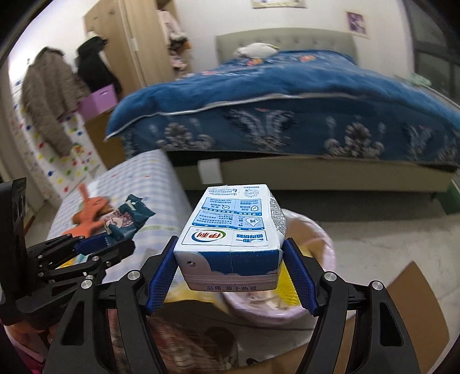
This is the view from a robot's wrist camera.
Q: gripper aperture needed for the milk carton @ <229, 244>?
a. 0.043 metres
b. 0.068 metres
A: b.
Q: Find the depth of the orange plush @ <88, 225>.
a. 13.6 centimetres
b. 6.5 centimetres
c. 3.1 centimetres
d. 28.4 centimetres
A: d.
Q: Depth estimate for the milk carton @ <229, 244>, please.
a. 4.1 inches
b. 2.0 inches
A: a.
